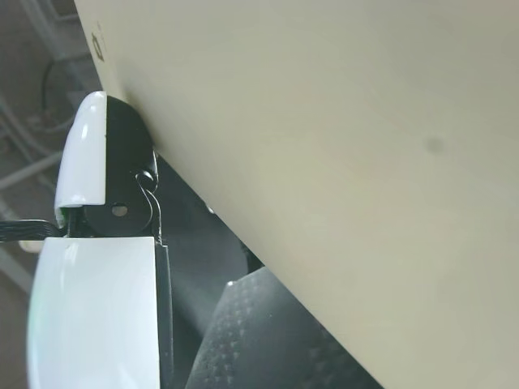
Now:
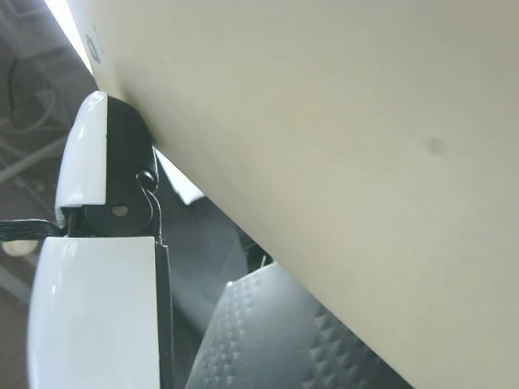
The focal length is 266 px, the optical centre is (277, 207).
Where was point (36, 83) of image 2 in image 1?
[69, 84]
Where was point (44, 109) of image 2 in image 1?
[73, 109]
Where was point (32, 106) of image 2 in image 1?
[63, 106]
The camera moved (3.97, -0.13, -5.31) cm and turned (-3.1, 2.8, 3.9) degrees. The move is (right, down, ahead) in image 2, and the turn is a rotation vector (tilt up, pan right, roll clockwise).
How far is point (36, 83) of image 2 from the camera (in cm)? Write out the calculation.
In image 1: (69, 84)
Lens distortion: small
Corrected for the turn = (69, 84) rotated by (3.1, -2.8, -3.9) degrees = (32, 76)
Shift in y = 76 - 83 = -7 px, too small to triangulate
Depth ≈ 146.4 cm
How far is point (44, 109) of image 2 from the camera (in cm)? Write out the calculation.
In image 1: (73, 109)
Lens distortion: small
Corrected for the turn = (73, 109) rotated by (3.1, -2.8, -3.9) degrees = (40, 103)
Shift in y = 103 - 109 = -6 px, too small to triangulate
Depth ≈ 151.6 cm
